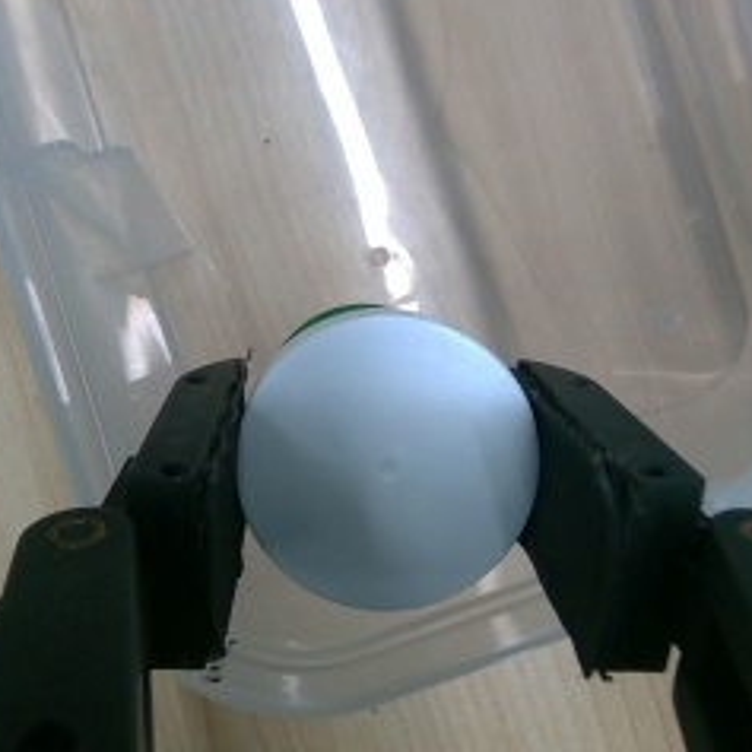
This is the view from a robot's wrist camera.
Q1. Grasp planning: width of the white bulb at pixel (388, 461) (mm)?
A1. 38mm

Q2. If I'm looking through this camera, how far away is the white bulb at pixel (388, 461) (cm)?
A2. 8.5cm

